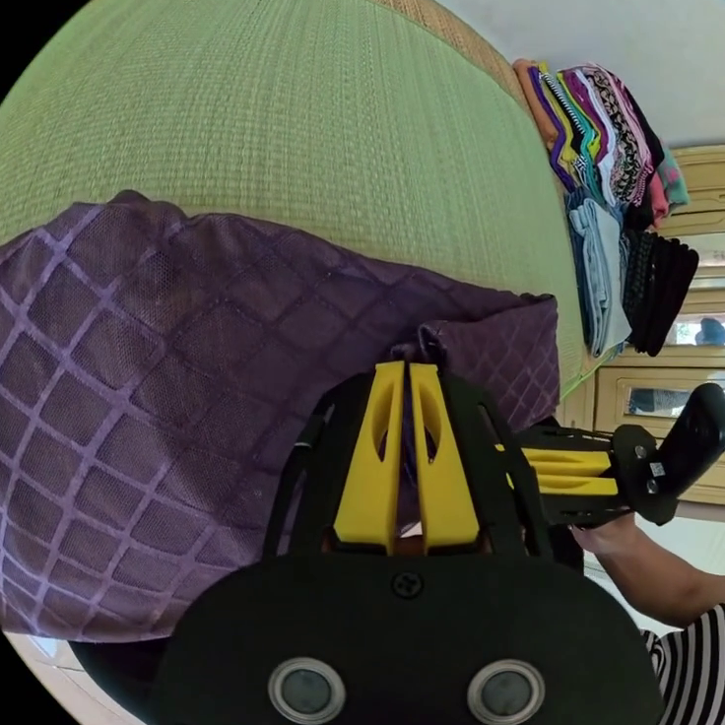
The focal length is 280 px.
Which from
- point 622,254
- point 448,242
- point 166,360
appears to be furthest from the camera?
point 622,254

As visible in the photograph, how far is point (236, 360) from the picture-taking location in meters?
0.191

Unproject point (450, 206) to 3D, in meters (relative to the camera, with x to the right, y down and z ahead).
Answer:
(0.127, -0.243, 0.374)

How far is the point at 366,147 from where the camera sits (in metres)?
0.297

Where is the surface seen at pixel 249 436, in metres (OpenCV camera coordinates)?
(-0.086, 0.054, 0.196)

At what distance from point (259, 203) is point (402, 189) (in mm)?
189

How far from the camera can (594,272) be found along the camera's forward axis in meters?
0.654

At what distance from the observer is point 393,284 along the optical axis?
0.859 ft

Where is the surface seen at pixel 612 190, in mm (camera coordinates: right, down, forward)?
(941, -713, 670)

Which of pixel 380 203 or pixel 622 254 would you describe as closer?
pixel 380 203

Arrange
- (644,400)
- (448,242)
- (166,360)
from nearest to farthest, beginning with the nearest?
1. (166,360)
2. (448,242)
3. (644,400)

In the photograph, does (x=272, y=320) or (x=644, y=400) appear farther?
(x=644, y=400)

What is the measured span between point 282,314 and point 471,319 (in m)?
0.227

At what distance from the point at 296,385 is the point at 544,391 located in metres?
0.402

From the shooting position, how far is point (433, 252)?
1.150 feet

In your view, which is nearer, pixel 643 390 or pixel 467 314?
pixel 467 314

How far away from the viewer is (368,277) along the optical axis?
0.247 m

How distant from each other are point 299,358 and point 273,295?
0.175ft

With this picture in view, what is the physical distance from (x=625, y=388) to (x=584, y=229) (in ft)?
4.598

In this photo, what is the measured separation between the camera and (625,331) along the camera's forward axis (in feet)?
2.743

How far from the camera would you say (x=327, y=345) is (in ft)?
0.771

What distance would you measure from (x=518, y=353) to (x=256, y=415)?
0.344m

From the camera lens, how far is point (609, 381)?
55.86 inches
